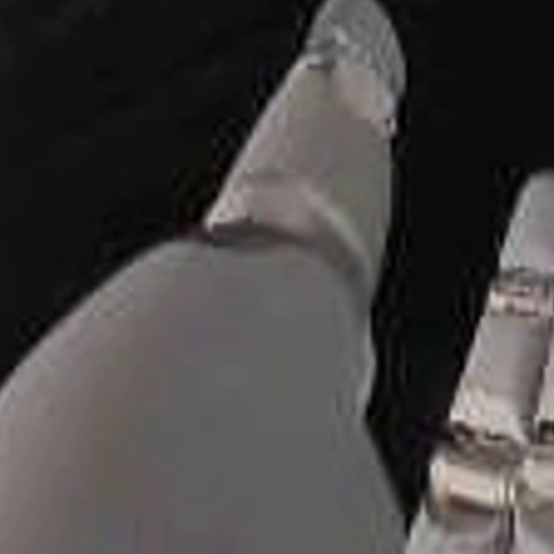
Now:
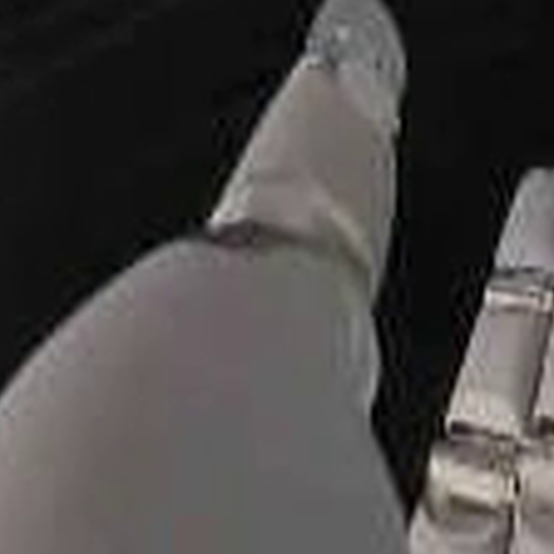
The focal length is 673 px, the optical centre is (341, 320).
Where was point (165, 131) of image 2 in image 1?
[149, 93]
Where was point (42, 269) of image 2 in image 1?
[31, 242]
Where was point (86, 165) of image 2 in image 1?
[71, 134]
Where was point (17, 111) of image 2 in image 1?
[0, 87]
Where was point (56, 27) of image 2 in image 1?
out of view
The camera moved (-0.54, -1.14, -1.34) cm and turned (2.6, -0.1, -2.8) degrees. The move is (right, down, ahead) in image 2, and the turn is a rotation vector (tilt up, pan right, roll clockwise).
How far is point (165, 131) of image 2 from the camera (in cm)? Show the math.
Match in image 1: (149, 93)
Lens distortion: too large to triangulate
Depth: about 98.8 cm
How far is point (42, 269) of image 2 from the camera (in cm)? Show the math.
Match in image 1: (31, 242)
Lens distortion: too large to triangulate
Depth: about 99.0 cm
